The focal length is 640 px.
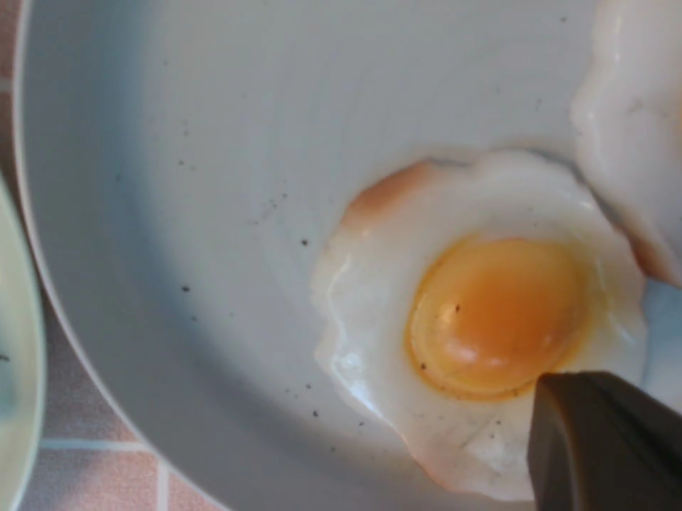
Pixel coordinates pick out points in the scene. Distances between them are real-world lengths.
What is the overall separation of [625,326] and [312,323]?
2.80 inches

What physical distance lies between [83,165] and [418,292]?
0.073m

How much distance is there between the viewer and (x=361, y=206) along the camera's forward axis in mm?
136

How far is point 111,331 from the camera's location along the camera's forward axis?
0.127m

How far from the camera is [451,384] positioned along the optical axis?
148 millimetres

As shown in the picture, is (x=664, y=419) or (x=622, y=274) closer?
(x=664, y=419)

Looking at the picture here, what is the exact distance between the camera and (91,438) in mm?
150

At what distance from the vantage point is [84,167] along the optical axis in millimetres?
124

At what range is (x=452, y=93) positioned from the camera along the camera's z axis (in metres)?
0.132

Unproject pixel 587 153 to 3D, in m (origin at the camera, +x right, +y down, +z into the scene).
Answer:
(0.051, -0.021, 0.137)

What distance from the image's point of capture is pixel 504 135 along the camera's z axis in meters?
0.136

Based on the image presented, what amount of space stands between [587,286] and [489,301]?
0.076 ft

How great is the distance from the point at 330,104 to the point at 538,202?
49 millimetres

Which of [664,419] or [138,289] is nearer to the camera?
[664,419]

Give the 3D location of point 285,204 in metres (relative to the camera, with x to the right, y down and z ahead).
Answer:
(-0.012, -0.011, 0.136)

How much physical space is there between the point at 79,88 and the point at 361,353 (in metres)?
0.080

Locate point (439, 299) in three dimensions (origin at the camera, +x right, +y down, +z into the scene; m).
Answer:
(0.021, 0.010, 0.138)

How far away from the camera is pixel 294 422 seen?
0.503ft

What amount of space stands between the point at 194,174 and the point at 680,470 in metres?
0.098

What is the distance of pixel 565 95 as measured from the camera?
0.440ft
